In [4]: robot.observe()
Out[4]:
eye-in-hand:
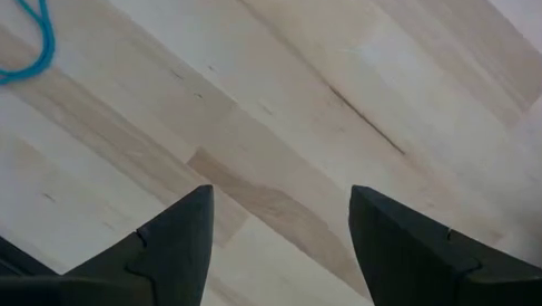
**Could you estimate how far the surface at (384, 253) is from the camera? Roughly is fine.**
The camera is 3 inches from the surface at (384, 253).

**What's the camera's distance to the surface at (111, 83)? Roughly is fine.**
Looks like 7 inches.

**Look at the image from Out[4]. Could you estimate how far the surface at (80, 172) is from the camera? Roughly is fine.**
It's about 8 inches away.

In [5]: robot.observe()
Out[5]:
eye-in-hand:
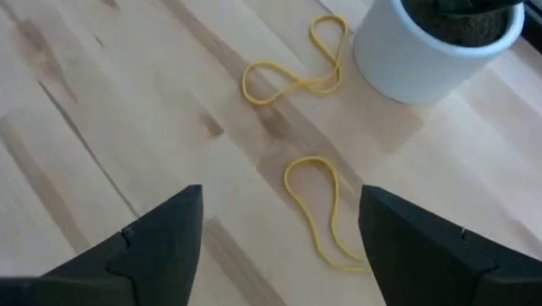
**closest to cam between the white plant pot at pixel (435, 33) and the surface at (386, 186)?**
The white plant pot at pixel (435, 33) is nearer the lens.

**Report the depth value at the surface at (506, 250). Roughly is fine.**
3 inches.

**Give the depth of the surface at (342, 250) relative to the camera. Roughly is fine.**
That's 10 inches.

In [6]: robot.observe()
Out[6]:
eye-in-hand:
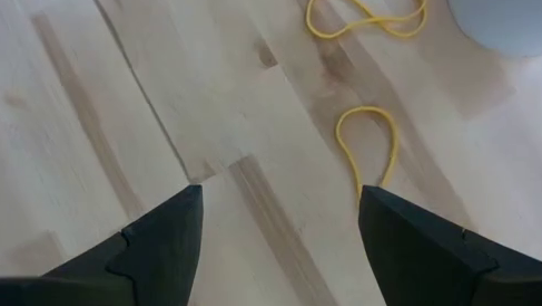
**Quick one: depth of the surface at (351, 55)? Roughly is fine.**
Its depth is about 10 inches.

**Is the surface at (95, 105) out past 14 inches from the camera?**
No.

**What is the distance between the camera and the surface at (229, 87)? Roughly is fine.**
Roughly 9 inches from the viewpoint.

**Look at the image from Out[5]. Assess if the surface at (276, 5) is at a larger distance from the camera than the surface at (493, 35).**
Yes.

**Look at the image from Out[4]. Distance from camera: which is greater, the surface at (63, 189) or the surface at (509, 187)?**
My answer is the surface at (509, 187).

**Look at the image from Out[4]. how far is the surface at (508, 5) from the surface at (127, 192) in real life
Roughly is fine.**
roughly 9 inches

